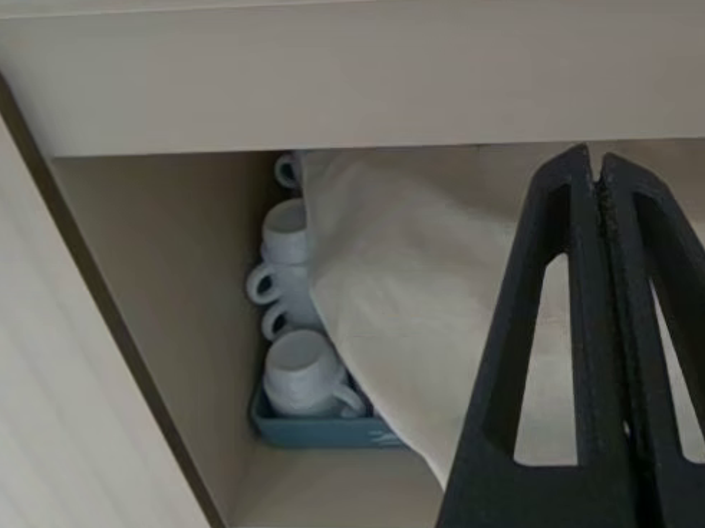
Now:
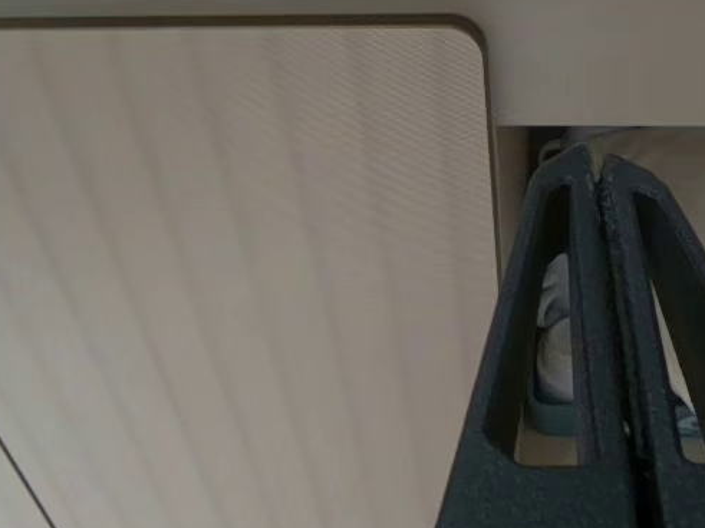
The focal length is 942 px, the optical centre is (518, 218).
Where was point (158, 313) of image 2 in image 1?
out of view
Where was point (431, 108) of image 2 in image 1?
out of view
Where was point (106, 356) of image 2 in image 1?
out of view
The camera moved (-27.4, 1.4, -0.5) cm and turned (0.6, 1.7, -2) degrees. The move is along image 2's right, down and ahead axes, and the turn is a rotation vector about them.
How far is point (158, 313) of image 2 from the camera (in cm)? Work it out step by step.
Match in image 1: out of view, so can't triangulate
Estimated depth ≈ 62.8 cm
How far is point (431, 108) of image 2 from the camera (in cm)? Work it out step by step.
Match in image 1: out of view, so can't triangulate
Estimated depth ≈ 51.4 cm
